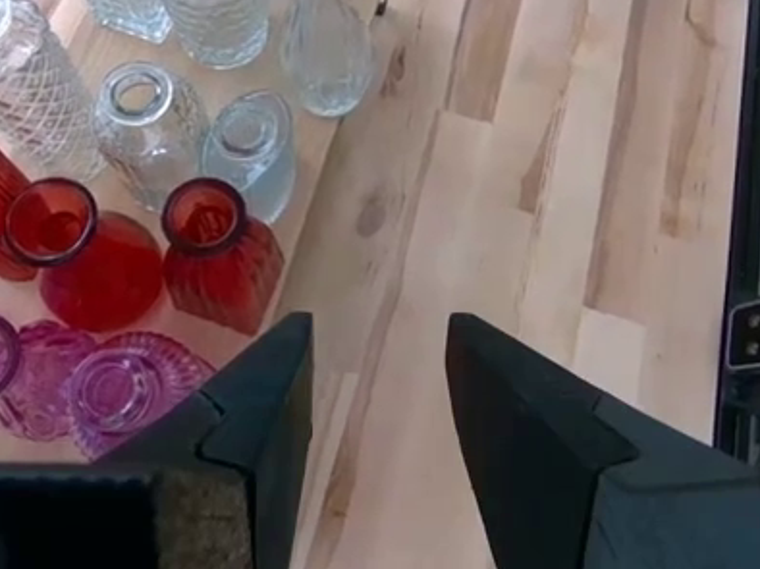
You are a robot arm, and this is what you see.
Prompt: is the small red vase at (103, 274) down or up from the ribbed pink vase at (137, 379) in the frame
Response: Up

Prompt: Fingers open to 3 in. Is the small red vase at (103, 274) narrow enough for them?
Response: Yes

